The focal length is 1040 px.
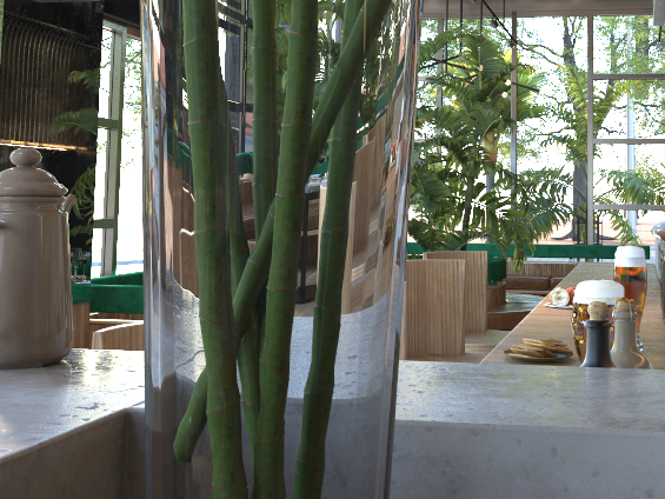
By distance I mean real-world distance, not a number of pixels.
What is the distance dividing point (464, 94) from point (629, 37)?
403 cm

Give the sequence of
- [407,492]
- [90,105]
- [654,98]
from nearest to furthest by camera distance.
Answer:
1. [407,492]
2. [90,105]
3. [654,98]

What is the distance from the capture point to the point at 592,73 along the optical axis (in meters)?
12.6

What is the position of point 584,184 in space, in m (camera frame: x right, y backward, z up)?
(3.13, -12.80, 0.79)

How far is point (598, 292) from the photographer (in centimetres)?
206

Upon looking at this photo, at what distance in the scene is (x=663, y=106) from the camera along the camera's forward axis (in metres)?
12.5

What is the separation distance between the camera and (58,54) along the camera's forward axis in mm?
6148

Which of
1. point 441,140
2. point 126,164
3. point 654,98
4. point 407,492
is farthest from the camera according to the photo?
point 654,98

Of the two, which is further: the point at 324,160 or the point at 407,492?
the point at 407,492

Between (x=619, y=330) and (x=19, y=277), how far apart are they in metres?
0.70

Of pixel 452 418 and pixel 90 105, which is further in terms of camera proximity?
pixel 90 105

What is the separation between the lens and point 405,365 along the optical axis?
3.85 ft

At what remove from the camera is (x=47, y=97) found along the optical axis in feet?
19.9

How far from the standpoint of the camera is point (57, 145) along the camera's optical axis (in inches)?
244

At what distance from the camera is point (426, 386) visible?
1.04 metres

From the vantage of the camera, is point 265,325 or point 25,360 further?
point 25,360

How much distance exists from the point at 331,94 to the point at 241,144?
0.06m

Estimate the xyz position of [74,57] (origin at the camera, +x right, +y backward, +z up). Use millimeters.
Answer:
(-1521, -6318, 1144)

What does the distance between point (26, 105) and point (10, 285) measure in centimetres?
497

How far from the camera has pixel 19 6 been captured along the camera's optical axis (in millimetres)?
5753

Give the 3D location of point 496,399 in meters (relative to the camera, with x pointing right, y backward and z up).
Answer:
(0.15, -0.97, -0.14)

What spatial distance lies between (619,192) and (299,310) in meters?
12.6

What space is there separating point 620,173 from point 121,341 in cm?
1122
